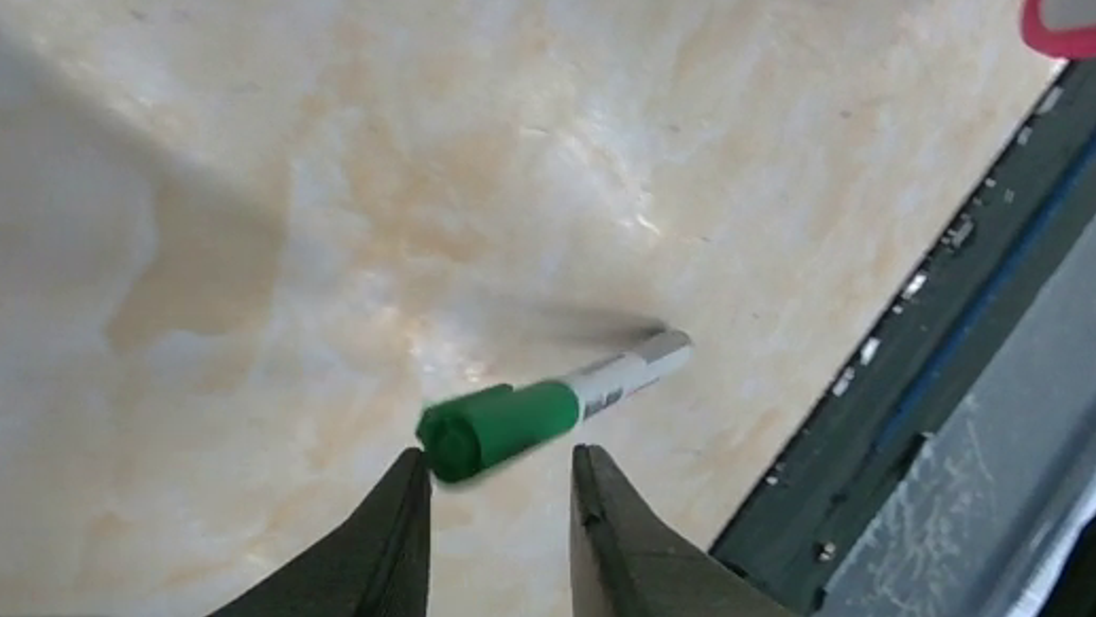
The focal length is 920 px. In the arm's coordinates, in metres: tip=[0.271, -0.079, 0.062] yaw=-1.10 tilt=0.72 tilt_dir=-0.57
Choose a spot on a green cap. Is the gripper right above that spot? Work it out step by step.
Green cap: at (486, 425)
Spot straight below the gripper: (344, 336)
Gap right in the image ≈ -0.006 m (measured parallel to the ground, though from here the point appears right of the landing spot)
Gap up in the image ≈ 0.012 m (measured parallel to the ground, though from here the point appears below the landing spot)
Image right, in the arm's axes = (cos(yaw), sin(yaw)) = (cos(-1.10), sin(-1.10)) = (0.454, -0.891)
Image up, in the arm's axes = (-sin(yaw), cos(yaw)) = (0.891, 0.454)
Move = gap right × image right + gap up × image up = -0.006 × (0.454, -0.891) + 0.012 × (0.891, 0.454) = (0.008, 0.011) m
Goal = tip + move = (0.271, -0.079) + (0.008, 0.011) = (0.279, -0.068) m
Length of the move = √(0.008² + 0.011²) = 0.014 m
Lined up (within 0.02 m)? 0.014 < 0.02, so yes
